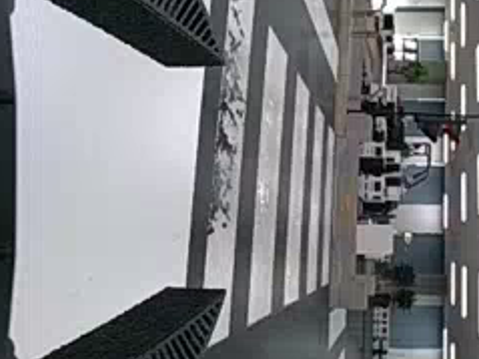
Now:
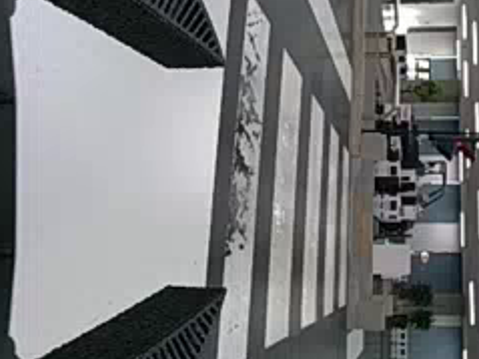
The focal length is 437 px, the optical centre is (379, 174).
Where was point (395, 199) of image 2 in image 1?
[380, 180]
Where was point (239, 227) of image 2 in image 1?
[222, 206]
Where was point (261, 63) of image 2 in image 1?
[245, 39]
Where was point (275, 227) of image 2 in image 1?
[259, 206]
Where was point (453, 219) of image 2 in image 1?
[437, 201]
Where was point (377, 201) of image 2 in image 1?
[362, 182]
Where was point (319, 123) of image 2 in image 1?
[304, 100]
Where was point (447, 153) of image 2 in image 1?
[433, 135]
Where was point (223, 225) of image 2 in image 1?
[206, 204]
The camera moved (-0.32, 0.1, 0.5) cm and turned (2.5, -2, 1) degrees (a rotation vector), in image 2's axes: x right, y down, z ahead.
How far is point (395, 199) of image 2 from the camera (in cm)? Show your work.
In image 1: (380, 180)
Lens distortion: small
Without the rotation = (380, 180) rotated by (-2.5, 2, -1) degrees = (396, 199)
Shift in x = 396 − 395 = 1 px, too small to triangulate
Estimated depth ≈ 946.4 cm
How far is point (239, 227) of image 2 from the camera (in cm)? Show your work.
In image 1: (222, 206)
Lens distortion: small
Without the rotation = (222, 206) rotated by (-2.5, 2, -1) degrees = (239, 227)
Shift in x = 239 − 239 = 0 px, too small to triangulate
Estimated depth ≈ 257.9 cm
